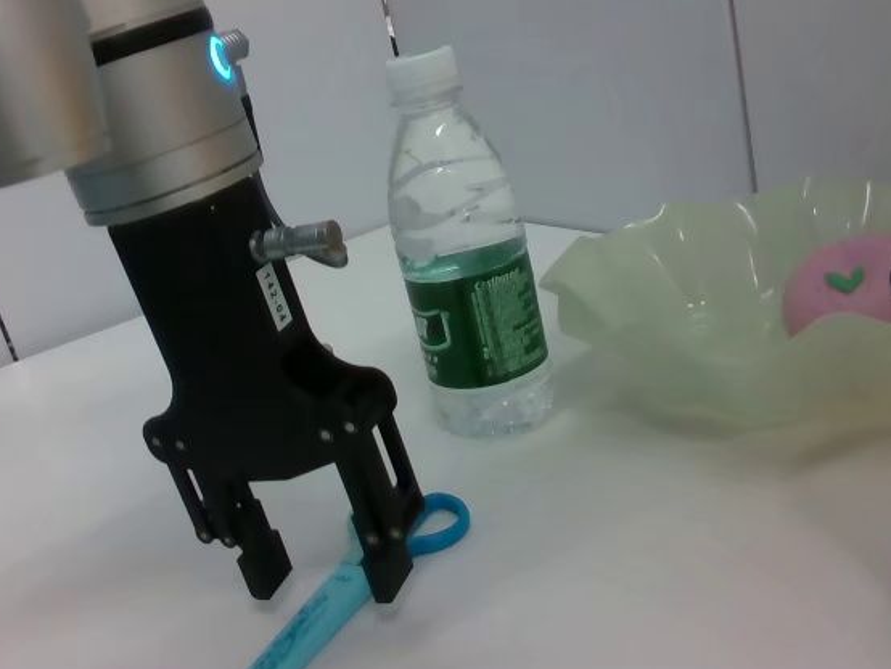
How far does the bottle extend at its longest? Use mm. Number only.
175

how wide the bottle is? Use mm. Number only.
60

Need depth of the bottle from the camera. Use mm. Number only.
425

